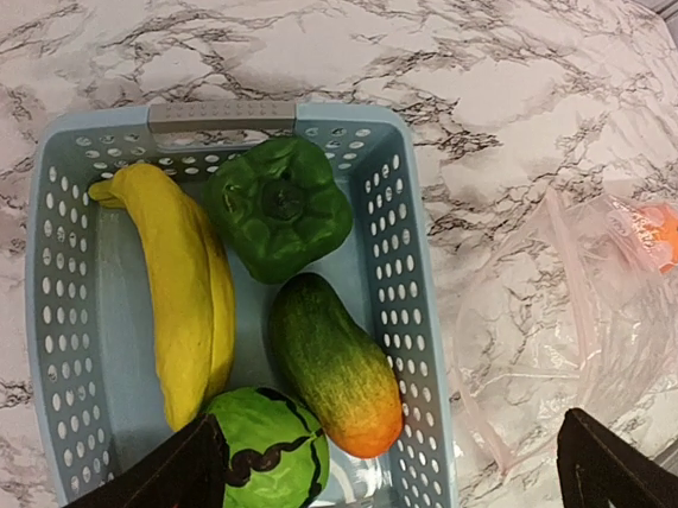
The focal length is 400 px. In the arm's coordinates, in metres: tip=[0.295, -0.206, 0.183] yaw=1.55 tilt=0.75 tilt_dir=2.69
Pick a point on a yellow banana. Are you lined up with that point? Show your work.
Yellow banana: at (185, 258)
Going straight down, the gripper lands at: (310, 379)
Gap right in the picture ≈ -0.067 m
Gap up in the picture ≈ 0.061 m
Picture right, in the arm's axes = (cos(yaw), sin(yaw)) = (cos(1.55), sin(1.55)) = (0.021, 1.000)
Picture up, in the arm's axes = (-sin(yaw), cos(yaw)) = (-1.000, 0.021)
Move = gap right · picture right + gap up · picture up = -0.067 · (0.021, 1.000) + 0.061 · (-1.000, 0.021) = (-0.062, -0.066) m
Goal = tip + move = (0.295, -0.206) + (-0.062, -0.066) = (0.233, -0.272) m
Distance to move = √((-0.062)² + (-0.066)²) = 0.091 m
Lined up (within 0.02 m)? 0.091 ≥ 0.02, so no
